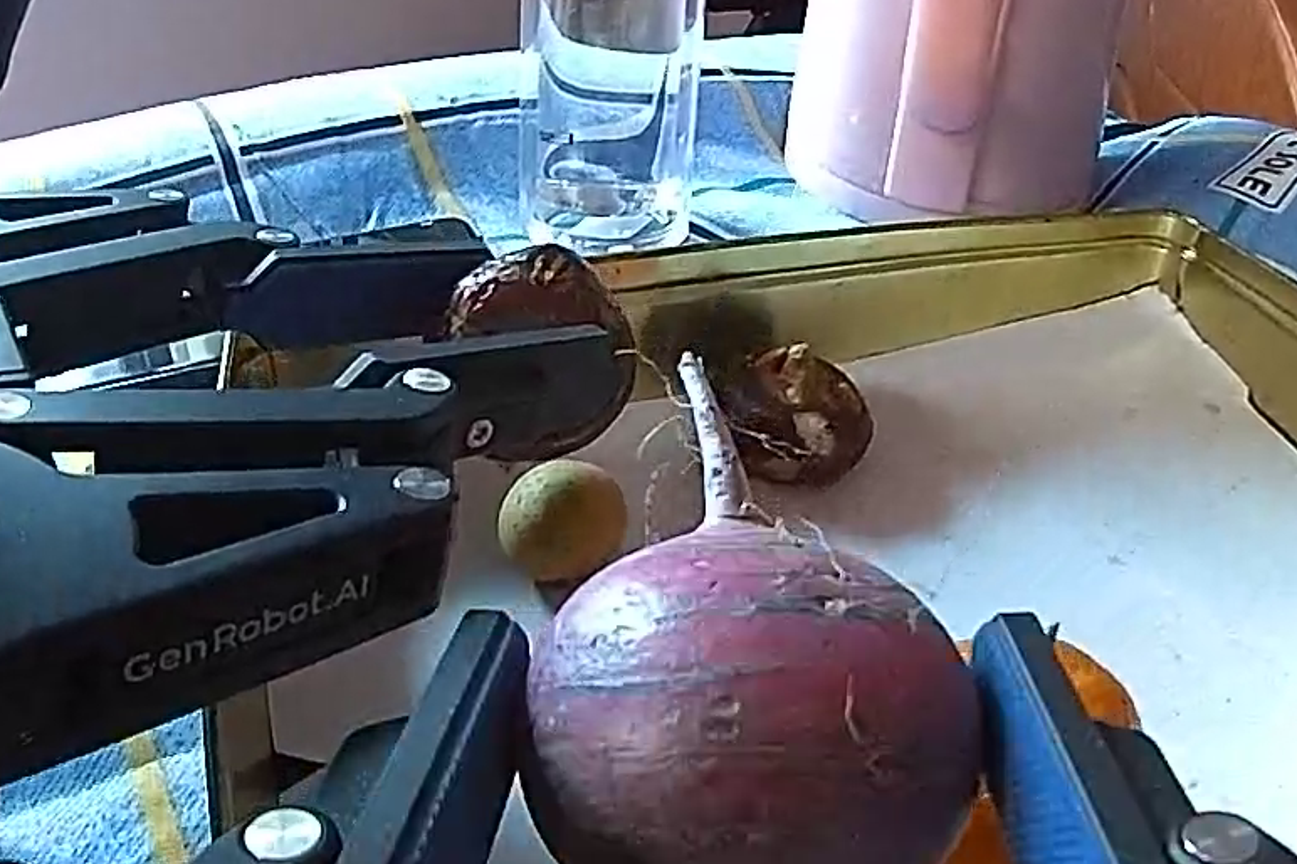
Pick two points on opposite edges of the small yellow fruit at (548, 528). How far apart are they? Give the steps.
Physical size ≈ 2.7 cm
Edge pixels: (509, 558), (614, 480)
Apparent size = √((614 − 509)² + (558 − 480)²) = 131 px
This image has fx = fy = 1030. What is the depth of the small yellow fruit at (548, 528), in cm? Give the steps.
Distance = focal length × physical size ÷ apparent size = 1030 × 2.7 ÷ 131 = 21.2 cm
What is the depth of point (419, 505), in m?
0.120
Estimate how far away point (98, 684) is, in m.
0.086
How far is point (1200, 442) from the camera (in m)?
0.279
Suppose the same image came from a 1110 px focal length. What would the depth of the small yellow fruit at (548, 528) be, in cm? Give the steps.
Distance = focal length × physical size ÷ apparent size = 1110 × 2.7 ÷ 131 = 22.9 cm
